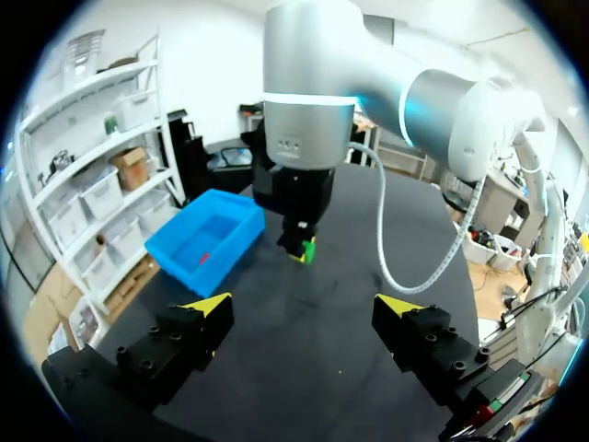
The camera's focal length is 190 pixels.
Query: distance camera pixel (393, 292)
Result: about 32.2 cm
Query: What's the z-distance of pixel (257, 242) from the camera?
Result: about 41.5 cm
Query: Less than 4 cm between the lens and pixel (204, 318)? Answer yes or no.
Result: no
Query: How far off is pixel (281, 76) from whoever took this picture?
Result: about 12.6 cm
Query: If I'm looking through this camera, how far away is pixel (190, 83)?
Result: about 133.8 cm
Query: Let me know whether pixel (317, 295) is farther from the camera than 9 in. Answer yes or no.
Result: yes
